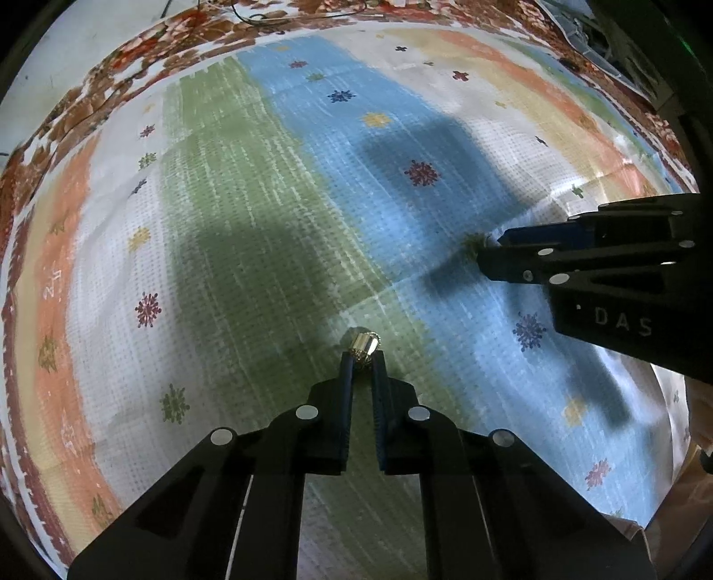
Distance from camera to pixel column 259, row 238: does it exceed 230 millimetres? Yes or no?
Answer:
No.
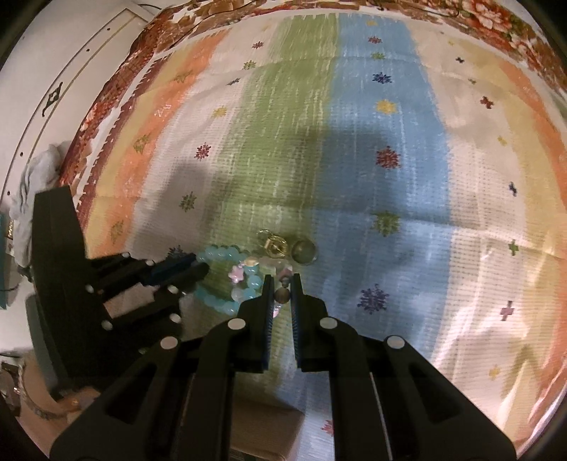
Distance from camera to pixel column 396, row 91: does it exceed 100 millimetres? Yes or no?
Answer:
Yes.
